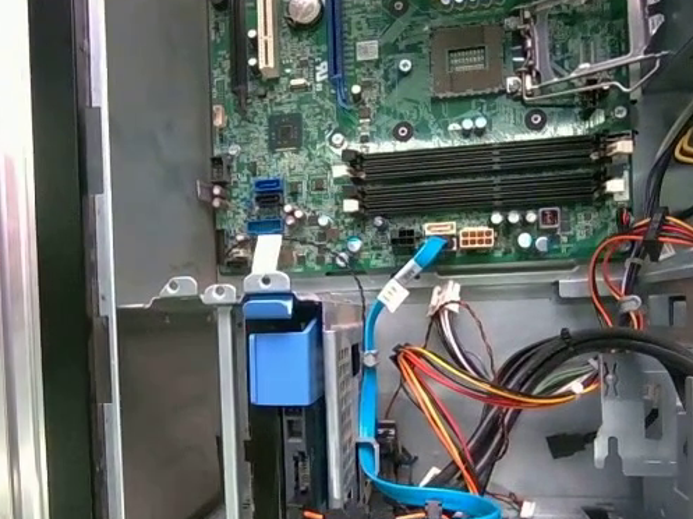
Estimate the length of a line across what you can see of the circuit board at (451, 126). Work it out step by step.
Physical span ≈ 24.3 cm
Edges: (214, 126), (630, 126)
Span in the image = 630 − 214 = 416 px
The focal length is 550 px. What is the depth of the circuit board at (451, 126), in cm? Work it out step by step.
Distance from the camera = focal length × physical span / span in the image = 550 × 24.3 / 416 = 32.1 cm
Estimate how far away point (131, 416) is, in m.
0.251
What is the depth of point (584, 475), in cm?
32.4
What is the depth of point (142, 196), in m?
0.274
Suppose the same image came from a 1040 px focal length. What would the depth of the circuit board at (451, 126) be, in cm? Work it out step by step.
Distance from the camera = focal length × physical span / span in the image = 1040 × 24.3 / 416 = 60.8 cm
